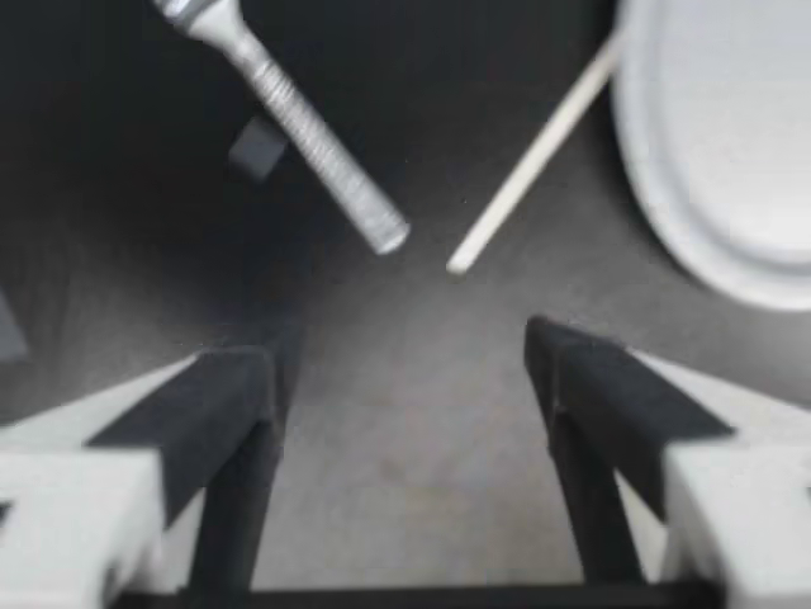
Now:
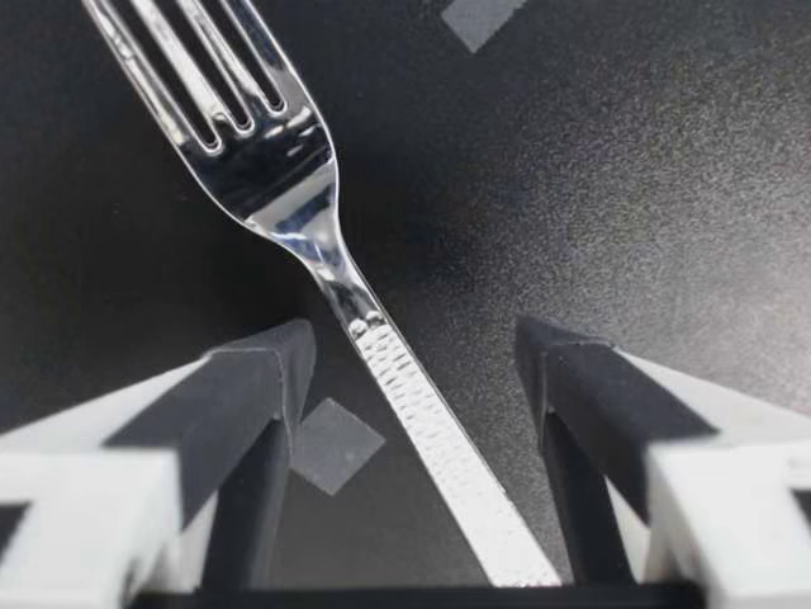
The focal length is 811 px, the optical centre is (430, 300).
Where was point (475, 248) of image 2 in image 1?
[308, 28]
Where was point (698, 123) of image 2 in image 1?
out of view
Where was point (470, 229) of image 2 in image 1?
[303, 18]
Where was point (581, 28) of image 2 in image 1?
out of view
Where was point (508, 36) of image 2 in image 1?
out of view
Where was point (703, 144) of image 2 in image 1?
out of view
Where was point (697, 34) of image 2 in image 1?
out of view
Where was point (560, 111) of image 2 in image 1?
out of view
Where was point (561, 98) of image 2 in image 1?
out of view
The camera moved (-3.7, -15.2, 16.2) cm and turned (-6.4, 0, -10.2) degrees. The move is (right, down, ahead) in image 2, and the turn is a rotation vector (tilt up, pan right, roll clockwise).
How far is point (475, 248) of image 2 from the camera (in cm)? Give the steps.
In image 1: (308, 28)
Lens distortion: small
Corrected for the turn = (308, 28) rotated by (6.4, 0, 10.2) degrees = (363, -95)
Shift in y = -95 - 248 = -343 px
Pixels from centre = -95 - 300 = -395 px
Depth = (focal length * move down - pixels from centre * move ahead) / shift = (811 * (-15.2) - (-395) * 16.2) / (-343) = (-12327.2 - (-6399)) / (-343) = -5928.2 / (-343) = 17.3 cm
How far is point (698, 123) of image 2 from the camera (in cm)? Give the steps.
In image 1: out of view, so can't triangulate
Estimated depth ~ 17.2 cm
